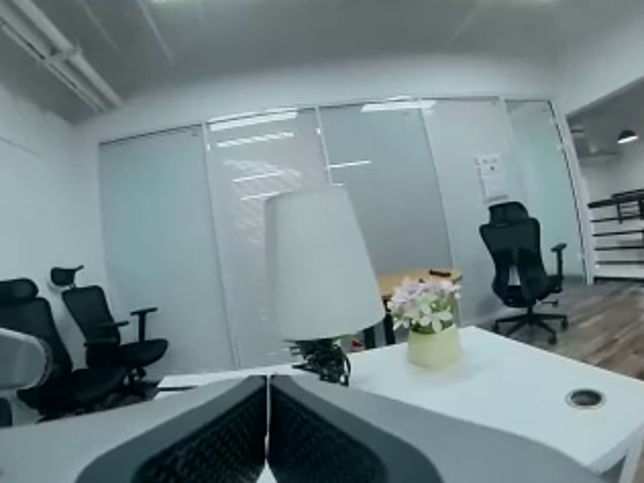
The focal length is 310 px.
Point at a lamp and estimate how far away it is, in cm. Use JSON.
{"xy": [316, 259], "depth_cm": 33.5}
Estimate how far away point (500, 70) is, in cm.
279.6
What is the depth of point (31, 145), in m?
2.07
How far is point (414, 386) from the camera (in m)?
0.53
